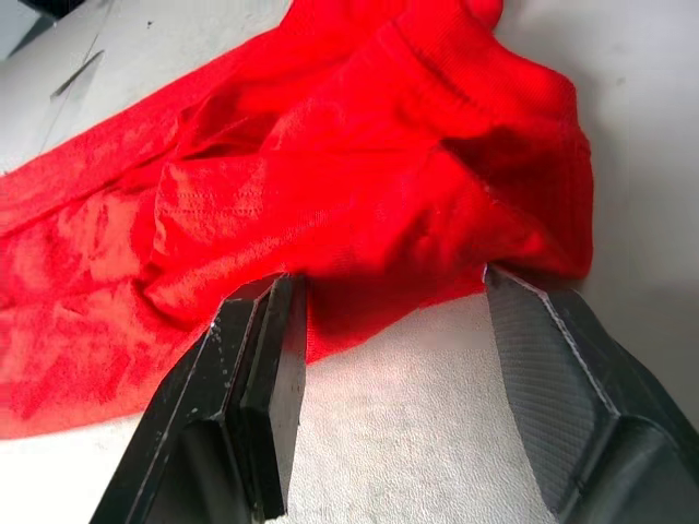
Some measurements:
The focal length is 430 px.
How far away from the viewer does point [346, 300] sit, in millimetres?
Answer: 93 mm
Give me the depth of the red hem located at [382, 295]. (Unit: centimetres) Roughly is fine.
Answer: 9 cm
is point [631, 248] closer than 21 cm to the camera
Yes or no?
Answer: yes
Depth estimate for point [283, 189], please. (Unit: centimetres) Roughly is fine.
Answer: 11 cm
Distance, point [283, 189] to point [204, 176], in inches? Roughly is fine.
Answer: 1 in
